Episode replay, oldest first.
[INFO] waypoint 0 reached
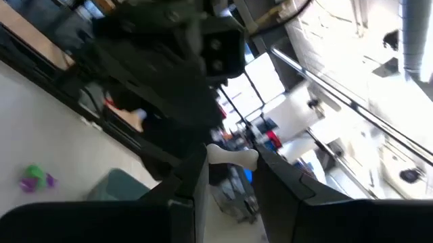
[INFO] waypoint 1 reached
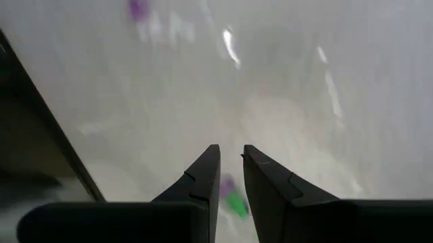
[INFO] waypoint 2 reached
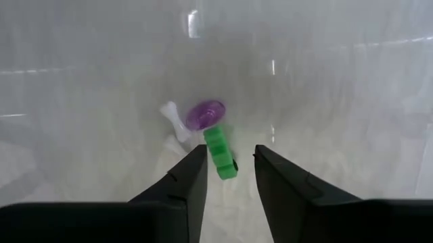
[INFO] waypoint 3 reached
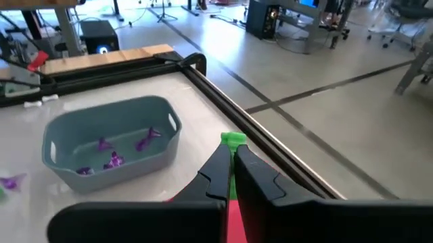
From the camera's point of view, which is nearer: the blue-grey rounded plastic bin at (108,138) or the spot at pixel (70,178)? The spot at pixel (70,178)
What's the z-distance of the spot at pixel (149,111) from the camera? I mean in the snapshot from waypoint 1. About 0.23 metres
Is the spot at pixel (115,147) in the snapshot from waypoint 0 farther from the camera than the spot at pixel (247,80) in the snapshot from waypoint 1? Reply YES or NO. YES
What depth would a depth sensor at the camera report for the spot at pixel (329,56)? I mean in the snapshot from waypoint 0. About 3.89 metres
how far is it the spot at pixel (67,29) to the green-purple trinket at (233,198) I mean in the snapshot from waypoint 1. About 0.24 metres
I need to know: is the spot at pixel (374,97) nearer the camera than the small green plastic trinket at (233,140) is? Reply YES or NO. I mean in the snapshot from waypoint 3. NO
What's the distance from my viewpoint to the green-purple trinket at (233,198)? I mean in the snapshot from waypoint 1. About 0.24 metres
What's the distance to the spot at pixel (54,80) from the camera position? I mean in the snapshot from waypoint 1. About 0.24 metres
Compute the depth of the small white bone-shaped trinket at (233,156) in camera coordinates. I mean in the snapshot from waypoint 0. About 0.10 metres
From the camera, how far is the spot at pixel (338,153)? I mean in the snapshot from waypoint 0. About 4.48 metres
